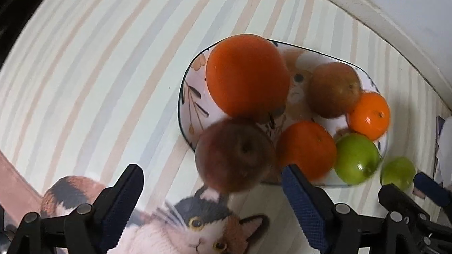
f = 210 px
Q1. In the image, to move the patterned plate at (189, 89) to the brownish fruit at (234, 154), is the direction down or up?
A1. down

Q2. Looking at the gripper camera image, is the brownish fruit at (234, 154) wider than 0.15m? Reply YES or NO.
A2. NO.

